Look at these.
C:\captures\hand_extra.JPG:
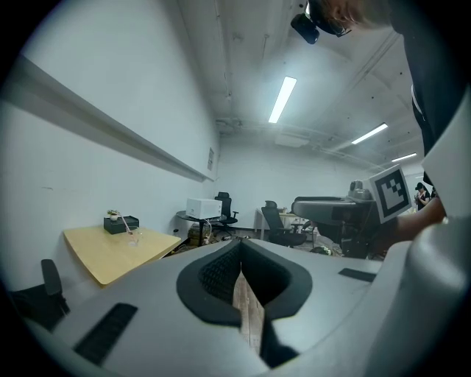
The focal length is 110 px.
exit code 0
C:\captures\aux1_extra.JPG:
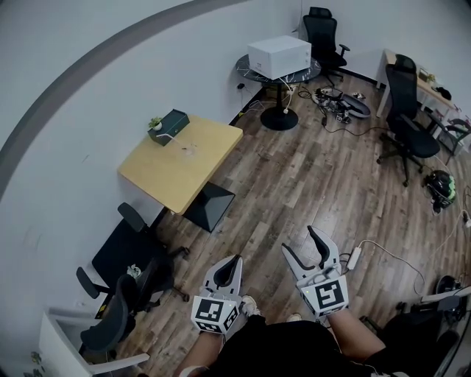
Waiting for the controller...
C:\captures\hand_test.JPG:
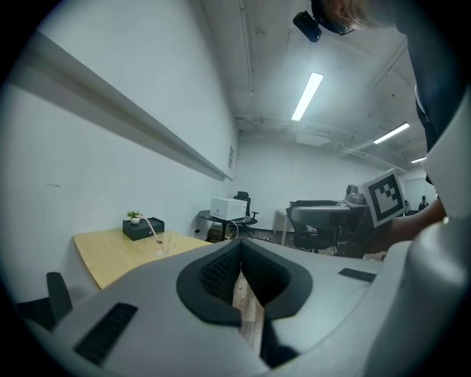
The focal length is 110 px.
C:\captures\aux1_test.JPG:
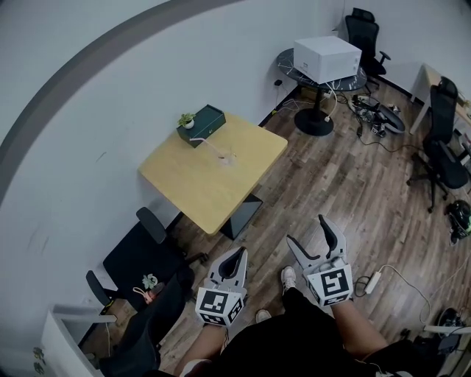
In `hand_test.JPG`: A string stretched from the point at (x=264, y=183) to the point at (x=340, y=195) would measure eight feet.
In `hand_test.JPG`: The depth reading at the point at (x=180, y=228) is four feet.
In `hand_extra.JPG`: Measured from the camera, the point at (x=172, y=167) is five feet away.
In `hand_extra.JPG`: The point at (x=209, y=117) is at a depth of seven feet.
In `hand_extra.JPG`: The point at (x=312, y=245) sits seven feet from the camera.
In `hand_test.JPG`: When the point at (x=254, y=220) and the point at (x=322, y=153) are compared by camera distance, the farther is the point at (x=322, y=153).
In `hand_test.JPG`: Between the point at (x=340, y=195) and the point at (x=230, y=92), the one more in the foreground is the point at (x=230, y=92).
